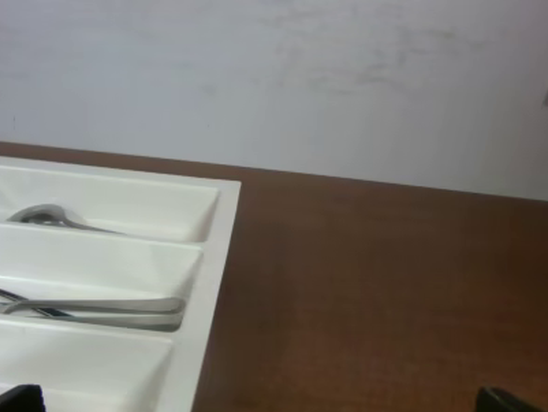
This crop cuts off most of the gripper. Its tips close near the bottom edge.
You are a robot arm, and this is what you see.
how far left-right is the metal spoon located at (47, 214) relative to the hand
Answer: I'd say 0.207 meters to the left.
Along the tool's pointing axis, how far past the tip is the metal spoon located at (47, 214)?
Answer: Looks like 0.336 meters.
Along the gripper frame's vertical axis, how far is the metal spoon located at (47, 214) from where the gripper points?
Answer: You'd move 0.083 meters down.
